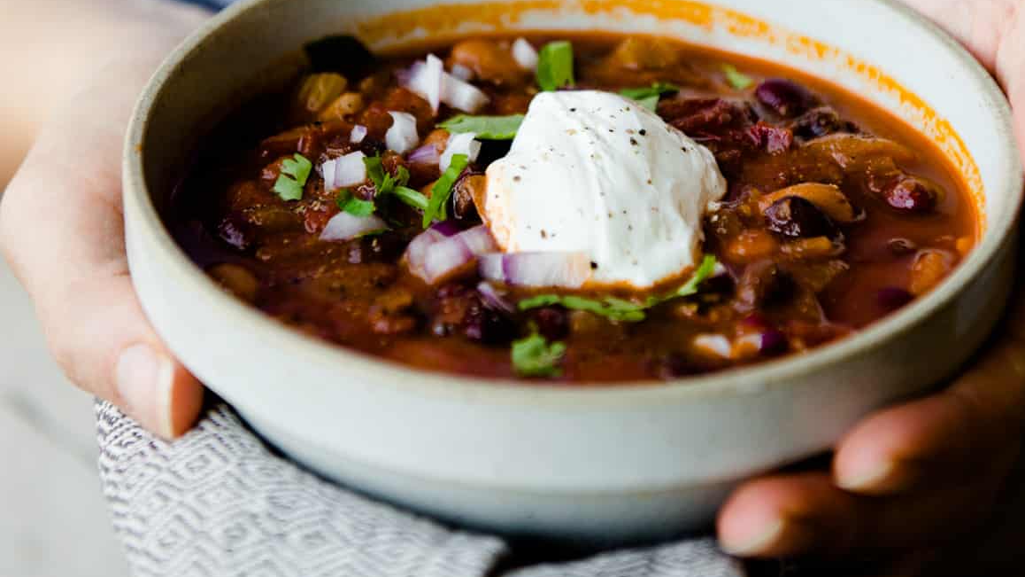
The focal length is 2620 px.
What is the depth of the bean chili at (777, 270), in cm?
48.2
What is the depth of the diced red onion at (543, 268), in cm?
46.4
